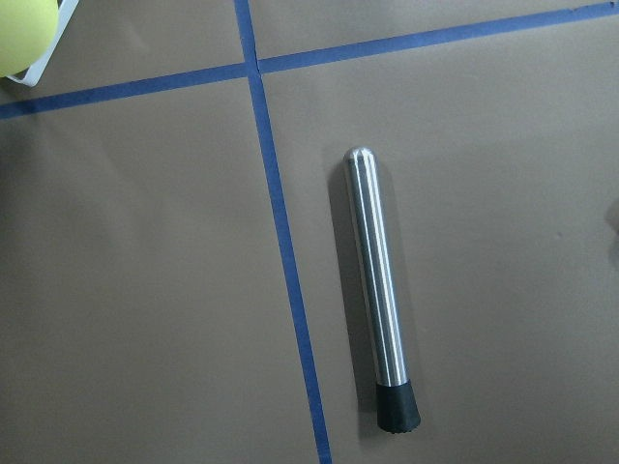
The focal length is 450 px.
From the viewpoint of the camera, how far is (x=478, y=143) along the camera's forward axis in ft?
1.088

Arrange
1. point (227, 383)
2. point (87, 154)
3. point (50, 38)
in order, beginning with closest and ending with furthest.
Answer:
point (50, 38), point (87, 154), point (227, 383)

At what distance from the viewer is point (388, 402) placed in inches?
13.01

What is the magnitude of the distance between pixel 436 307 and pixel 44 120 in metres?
0.316

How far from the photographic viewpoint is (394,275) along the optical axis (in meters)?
0.328

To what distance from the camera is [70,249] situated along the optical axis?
0.326m

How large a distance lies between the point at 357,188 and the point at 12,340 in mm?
277

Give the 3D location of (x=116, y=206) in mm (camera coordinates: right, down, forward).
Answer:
(-139, -20, 325)

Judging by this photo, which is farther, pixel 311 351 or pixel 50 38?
pixel 311 351

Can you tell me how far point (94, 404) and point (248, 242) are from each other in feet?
0.559

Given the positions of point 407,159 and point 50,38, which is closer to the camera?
point 50,38

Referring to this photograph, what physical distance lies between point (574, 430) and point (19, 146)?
0.474 meters

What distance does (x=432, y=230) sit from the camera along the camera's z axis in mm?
337

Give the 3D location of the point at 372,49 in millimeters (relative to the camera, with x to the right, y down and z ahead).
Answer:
(45, -132, 321)

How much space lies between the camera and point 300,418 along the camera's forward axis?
349 mm

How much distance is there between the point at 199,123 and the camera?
32.1cm

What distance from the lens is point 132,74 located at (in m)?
0.315

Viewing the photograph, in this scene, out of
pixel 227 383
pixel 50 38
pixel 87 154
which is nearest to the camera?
pixel 50 38

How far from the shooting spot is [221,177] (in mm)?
326

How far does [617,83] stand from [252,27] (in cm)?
27.0

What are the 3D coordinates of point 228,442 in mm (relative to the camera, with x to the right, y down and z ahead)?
(-63, 161, 348)

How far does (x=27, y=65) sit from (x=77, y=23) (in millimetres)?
90
